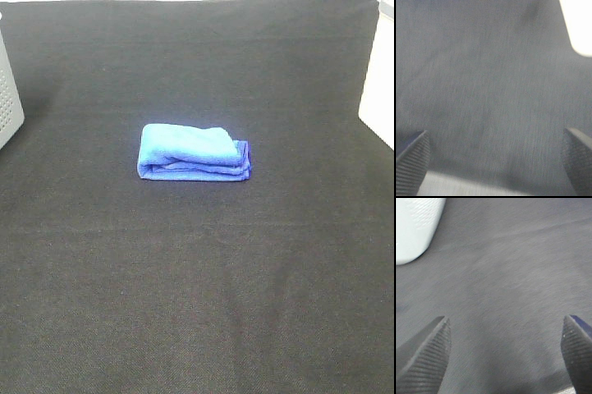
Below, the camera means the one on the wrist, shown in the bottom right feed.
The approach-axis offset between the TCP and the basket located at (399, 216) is 240 millimeters.
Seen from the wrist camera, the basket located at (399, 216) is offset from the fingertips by 148 millimeters left.
